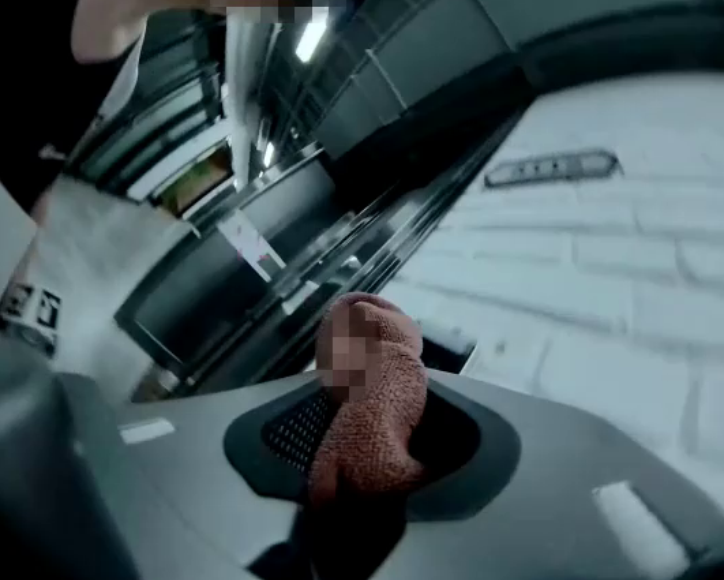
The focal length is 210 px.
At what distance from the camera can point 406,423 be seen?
0.074m

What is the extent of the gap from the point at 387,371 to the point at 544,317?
0.158 meters

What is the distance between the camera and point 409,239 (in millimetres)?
341

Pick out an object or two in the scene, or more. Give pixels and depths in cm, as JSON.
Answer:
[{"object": "red cloth", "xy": [372, 416], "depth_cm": 7.1}]

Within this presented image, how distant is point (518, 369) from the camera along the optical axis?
133 mm

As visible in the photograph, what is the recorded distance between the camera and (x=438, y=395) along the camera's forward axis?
76mm

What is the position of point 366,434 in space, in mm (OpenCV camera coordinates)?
(1, 53, 68)

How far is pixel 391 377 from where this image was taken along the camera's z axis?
0.079 meters

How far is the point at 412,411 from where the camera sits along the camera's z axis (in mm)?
76

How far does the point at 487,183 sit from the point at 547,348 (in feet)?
1.152

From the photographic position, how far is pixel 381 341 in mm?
92

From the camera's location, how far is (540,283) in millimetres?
159

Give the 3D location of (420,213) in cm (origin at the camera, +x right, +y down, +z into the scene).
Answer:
(10.6, -13.9, 35.0)

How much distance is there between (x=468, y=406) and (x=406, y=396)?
0.078ft

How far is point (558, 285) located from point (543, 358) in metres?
0.074
